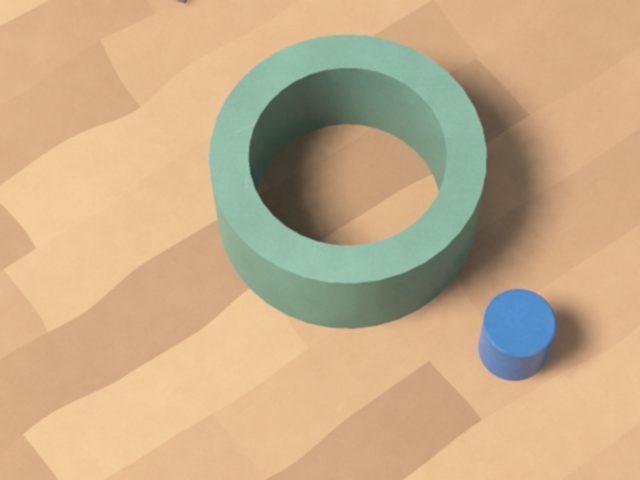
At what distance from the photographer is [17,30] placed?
72.9cm

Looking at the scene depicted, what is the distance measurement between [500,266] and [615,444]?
8.5cm

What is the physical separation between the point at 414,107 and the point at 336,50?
0.125ft

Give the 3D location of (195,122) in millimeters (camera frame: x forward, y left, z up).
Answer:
(710, 52, 49)

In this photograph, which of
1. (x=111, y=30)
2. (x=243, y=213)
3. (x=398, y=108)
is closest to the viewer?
(x=243, y=213)

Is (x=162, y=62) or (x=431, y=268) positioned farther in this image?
(x=162, y=62)

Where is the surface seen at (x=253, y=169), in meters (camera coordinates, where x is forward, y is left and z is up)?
(0.676, 0.026, 0.028)

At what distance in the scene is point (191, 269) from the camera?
68.3cm

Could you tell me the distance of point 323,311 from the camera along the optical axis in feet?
2.16

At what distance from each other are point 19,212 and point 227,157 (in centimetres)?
10.0

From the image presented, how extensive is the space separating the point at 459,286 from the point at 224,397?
0.10 metres

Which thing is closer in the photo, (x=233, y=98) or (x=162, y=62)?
(x=233, y=98)

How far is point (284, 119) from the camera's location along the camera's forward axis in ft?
2.24

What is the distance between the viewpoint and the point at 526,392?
0.66m

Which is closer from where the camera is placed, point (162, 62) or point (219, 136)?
point (219, 136)

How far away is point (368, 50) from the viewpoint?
26.28 inches

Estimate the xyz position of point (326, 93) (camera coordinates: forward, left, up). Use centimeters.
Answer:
(68.2, -0.3, 5.9)

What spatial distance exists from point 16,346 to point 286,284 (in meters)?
0.11

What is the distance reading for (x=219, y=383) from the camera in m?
0.66

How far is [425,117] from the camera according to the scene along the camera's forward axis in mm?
669

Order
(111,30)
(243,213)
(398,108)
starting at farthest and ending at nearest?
(111,30) → (398,108) → (243,213)

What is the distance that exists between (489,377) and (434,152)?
0.09 meters

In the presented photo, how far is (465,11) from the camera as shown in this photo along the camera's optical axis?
2.394 ft
